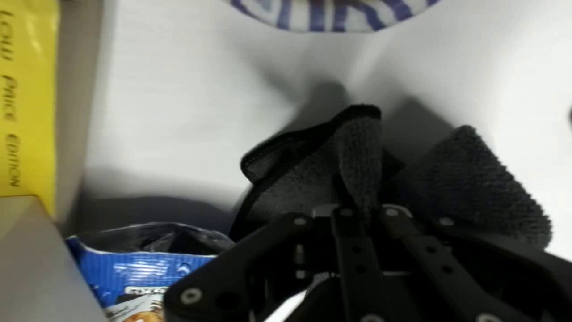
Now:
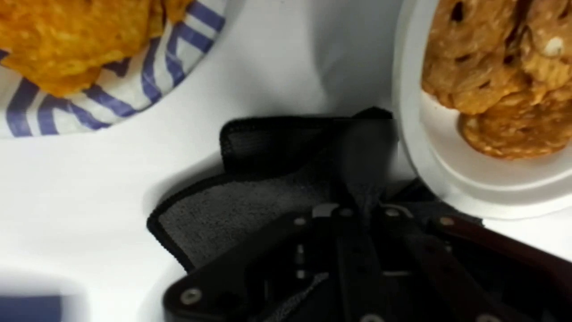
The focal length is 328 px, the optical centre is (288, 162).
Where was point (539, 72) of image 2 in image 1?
out of view
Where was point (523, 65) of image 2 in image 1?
out of view
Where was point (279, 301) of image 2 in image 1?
on the gripper
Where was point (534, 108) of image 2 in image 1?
out of view
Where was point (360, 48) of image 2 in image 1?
out of view
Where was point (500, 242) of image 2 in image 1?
on the gripper
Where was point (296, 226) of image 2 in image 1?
on the gripper
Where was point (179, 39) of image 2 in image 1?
out of view
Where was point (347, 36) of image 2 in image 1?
out of view
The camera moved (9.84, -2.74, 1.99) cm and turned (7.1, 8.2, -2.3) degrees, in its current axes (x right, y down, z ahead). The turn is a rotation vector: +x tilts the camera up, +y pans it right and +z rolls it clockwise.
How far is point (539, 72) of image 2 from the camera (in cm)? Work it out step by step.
Same point in image 1: out of view, so can't triangulate
Depth ≈ 14.3 cm
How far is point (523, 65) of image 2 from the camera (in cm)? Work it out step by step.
Same point in image 1: out of view, so can't triangulate
Depth ≈ 14.0 cm
